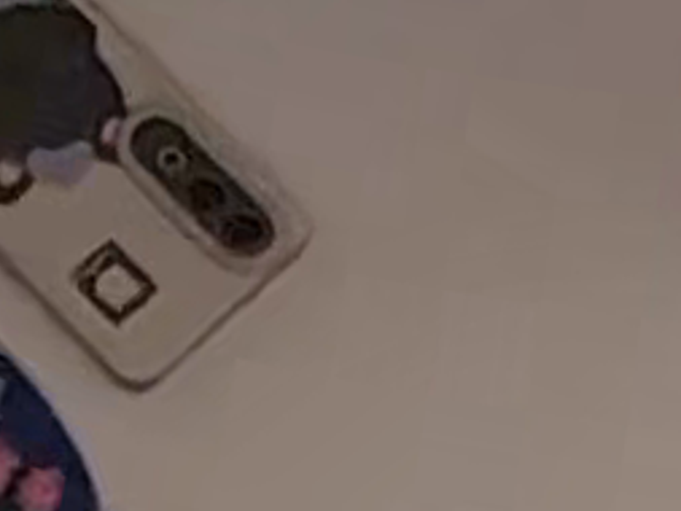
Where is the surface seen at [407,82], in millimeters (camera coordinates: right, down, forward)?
(25, -65, 747)

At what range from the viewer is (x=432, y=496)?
72.2 centimetres

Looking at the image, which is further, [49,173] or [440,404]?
[440,404]

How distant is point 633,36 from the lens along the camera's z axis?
0.737 meters

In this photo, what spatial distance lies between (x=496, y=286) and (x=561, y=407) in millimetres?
51

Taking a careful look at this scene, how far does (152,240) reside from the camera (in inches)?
22.93

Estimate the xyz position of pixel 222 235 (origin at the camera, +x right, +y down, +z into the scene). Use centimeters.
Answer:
(-3.5, -0.6, 58.5)

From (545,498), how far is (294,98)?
6.86 inches

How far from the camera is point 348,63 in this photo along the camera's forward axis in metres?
0.747

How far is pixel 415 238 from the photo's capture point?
2.432ft

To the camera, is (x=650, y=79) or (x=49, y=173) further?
(x=650, y=79)

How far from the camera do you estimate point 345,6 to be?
29.47 inches

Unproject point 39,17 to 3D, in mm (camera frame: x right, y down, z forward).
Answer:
(-91, -73, 596)

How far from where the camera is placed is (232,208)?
1.929ft

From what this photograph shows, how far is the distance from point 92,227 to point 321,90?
7.27 inches

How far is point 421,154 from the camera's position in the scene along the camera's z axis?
745 mm

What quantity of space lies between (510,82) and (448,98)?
23mm

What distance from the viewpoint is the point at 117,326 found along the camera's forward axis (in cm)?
57.4

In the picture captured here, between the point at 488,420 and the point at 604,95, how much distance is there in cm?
12.6

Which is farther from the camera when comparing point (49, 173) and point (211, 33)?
point (211, 33)

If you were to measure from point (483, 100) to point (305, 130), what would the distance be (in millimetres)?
66
